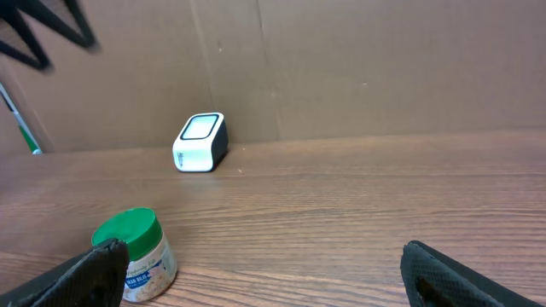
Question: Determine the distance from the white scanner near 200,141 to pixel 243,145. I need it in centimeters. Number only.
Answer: 13.6

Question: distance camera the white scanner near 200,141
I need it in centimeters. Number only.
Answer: 55.9

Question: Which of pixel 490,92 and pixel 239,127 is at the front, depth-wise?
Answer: pixel 490,92

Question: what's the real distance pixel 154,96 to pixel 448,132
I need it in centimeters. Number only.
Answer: 67.9

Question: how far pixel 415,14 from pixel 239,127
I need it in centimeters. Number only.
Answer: 42.5

